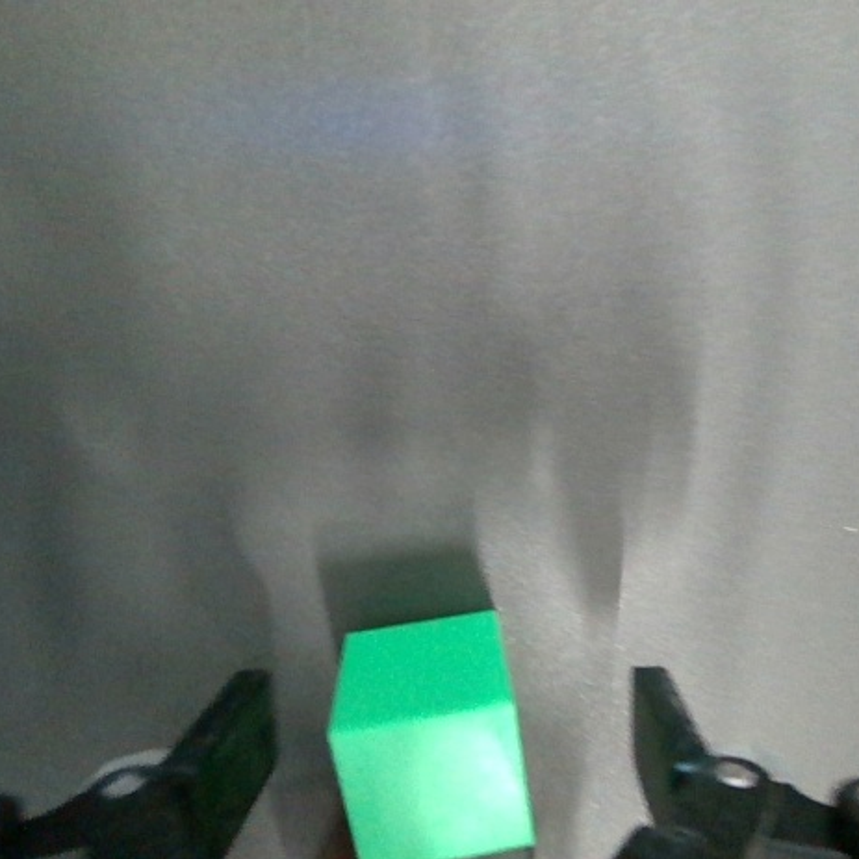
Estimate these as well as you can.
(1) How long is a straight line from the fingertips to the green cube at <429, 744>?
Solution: ~1.4 inches.
